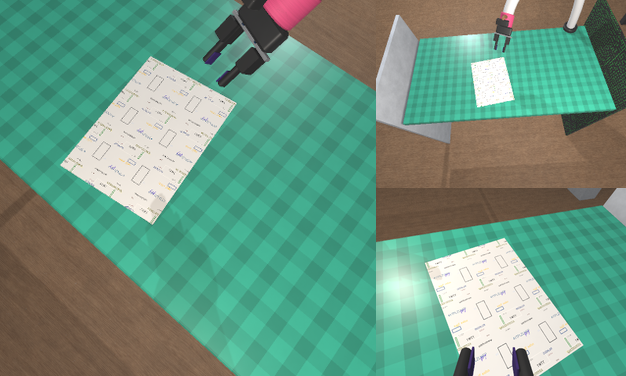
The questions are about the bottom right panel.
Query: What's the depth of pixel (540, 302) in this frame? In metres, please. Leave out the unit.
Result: 0.333
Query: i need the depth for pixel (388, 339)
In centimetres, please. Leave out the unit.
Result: 25.1
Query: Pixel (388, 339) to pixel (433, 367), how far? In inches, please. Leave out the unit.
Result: 3.7
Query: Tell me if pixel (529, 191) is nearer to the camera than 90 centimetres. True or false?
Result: False
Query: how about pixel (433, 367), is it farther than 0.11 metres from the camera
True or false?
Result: True
